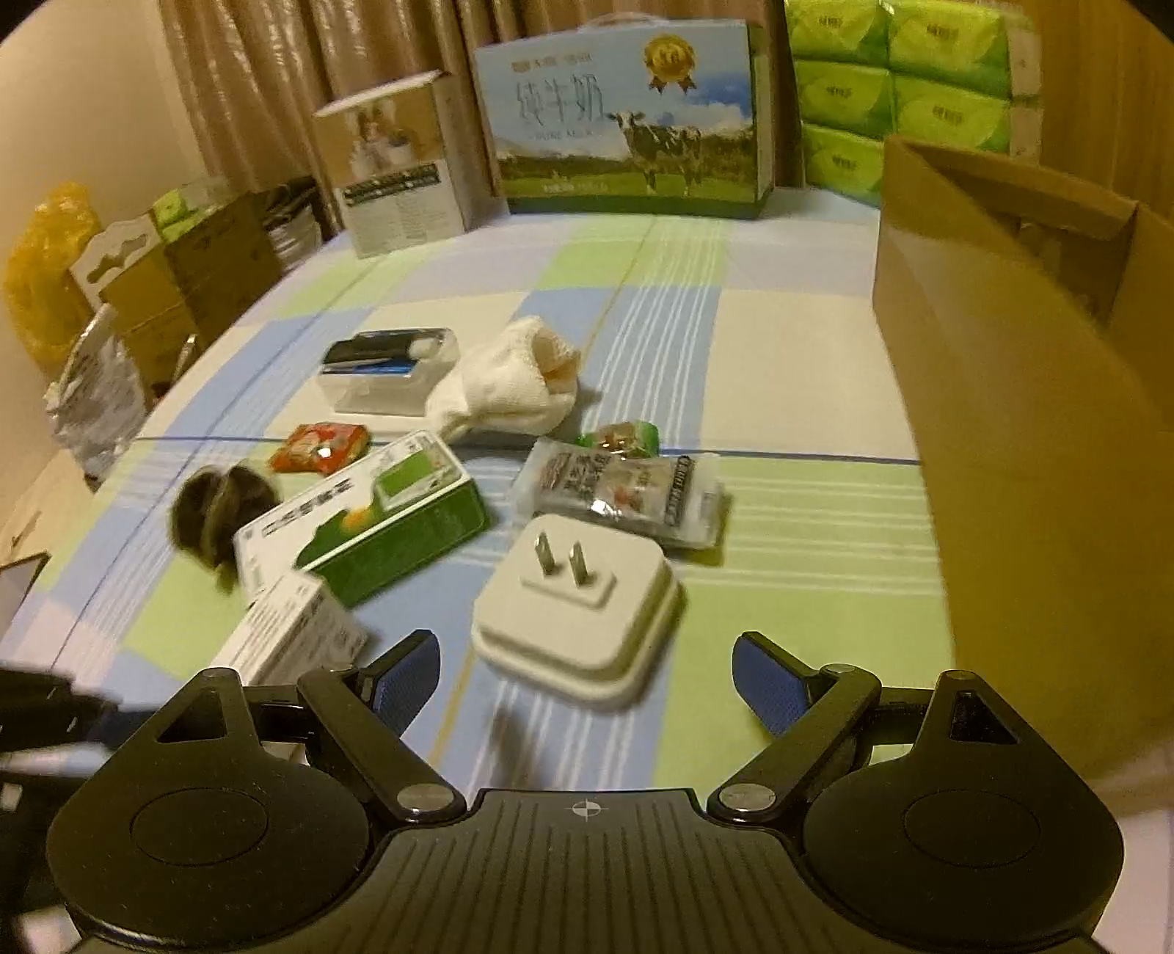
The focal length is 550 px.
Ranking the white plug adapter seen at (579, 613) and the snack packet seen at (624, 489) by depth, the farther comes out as the snack packet.
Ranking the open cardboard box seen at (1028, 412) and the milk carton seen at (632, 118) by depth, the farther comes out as the milk carton.
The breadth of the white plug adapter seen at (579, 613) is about 6.4 centimeters.
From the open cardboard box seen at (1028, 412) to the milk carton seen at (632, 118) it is 45.0 centimeters.
